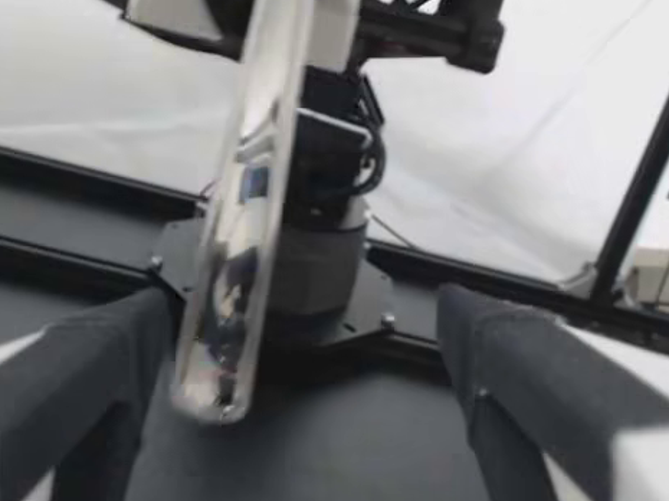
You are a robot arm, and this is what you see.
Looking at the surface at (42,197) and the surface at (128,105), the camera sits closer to the surface at (42,197).
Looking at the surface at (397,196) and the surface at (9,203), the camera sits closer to the surface at (9,203).
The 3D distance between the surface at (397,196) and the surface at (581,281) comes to 22.2 cm.
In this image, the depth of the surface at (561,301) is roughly 88.8 cm.
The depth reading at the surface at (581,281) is 89.6 cm.
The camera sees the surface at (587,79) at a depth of 89.5 cm.
